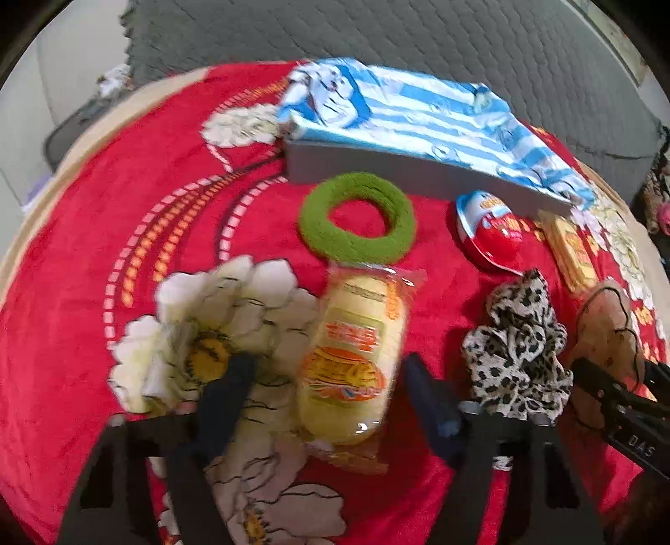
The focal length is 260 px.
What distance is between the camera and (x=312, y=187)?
0.607 feet

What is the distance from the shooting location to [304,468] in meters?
0.096

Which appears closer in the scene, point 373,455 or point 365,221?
point 373,455

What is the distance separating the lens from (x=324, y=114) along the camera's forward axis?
24.4 cm

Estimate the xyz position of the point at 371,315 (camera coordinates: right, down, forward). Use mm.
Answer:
(18, 13, 113)

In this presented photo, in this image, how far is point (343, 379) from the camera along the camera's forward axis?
0.100 meters

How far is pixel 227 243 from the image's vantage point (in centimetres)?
14.7

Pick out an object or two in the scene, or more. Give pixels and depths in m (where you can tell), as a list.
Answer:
- yellow snack packet (351,356): 0.104 m
- red toy egg (490,230): 0.148 m
- green ring (355,251)

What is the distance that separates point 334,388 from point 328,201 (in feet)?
0.382

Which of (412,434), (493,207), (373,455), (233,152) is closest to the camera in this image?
(373,455)

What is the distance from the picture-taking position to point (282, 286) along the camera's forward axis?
0.140 meters

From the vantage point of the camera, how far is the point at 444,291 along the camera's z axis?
15.0cm

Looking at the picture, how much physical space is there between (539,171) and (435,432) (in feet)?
1.067

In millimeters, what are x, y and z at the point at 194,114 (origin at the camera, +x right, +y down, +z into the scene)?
(-155, -195, 214)

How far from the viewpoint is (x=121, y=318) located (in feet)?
0.353

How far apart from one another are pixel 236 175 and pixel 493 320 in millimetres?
195

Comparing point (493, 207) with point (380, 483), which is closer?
point (380, 483)

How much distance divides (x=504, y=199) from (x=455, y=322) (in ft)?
0.464
